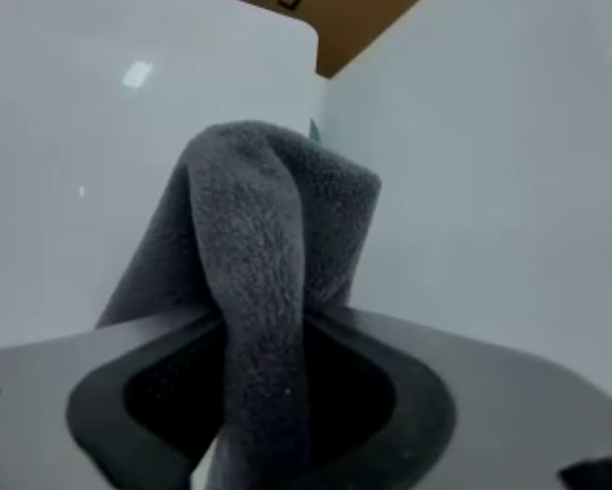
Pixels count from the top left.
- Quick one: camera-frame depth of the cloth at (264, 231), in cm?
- 9.6 cm from the camera.
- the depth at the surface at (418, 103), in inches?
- About 6.4 in.
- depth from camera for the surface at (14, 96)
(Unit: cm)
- Its depth is about 11.3 cm.
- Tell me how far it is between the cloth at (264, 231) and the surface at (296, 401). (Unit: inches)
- roughly 2.5 in
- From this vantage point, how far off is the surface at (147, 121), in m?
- Close to 0.162 m.
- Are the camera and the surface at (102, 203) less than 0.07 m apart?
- no
